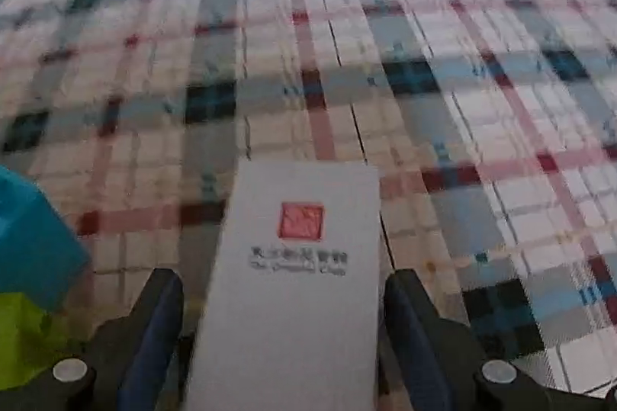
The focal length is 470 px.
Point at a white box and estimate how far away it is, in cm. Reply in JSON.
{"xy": [281, 385], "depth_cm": 9.0}
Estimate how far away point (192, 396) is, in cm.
8.8
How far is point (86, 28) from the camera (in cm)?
23.5
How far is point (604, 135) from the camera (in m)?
0.164
